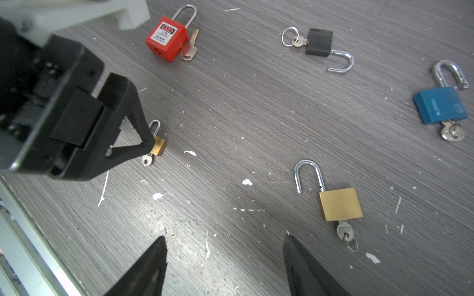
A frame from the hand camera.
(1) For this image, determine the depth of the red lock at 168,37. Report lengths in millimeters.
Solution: about 225 millimeters
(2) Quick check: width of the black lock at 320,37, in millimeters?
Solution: about 30 millimeters
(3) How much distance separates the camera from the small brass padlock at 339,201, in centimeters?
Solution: about 16.7 centimeters
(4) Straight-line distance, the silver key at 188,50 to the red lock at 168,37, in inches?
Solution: about 1.1 inches
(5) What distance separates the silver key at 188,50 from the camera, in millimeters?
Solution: about 239 millimeters
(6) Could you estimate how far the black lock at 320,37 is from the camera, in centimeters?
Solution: about 21.3 centimeters
